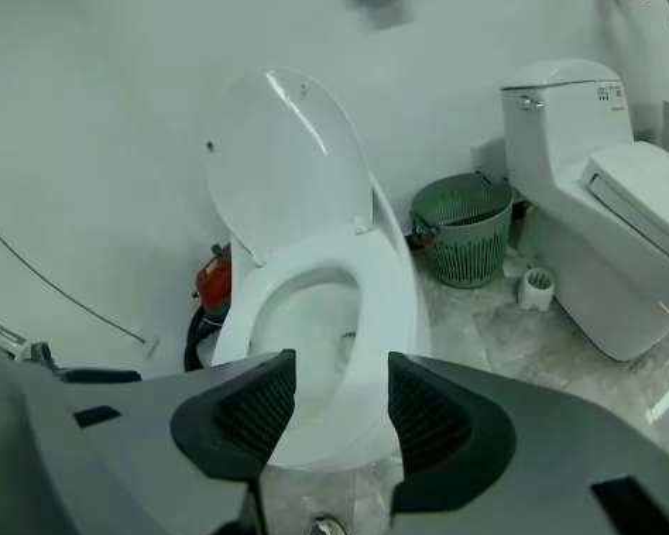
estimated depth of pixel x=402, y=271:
33.3 centimetres
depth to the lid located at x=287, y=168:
42.7 centimetres
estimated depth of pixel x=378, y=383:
23.6 centimetres
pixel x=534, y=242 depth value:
58.5 centimetres
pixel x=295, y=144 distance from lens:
39.7 centimetres
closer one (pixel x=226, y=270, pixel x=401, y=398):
pixel x=401, y=398
